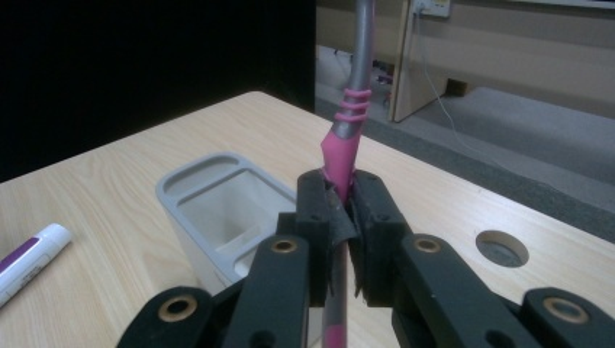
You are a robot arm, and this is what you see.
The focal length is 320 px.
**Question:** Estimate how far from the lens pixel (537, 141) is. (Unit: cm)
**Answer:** around 166.6 cm

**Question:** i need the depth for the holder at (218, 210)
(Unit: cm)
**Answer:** around 28.8 cm

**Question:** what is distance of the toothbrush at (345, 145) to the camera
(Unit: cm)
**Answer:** around 9.5 cm

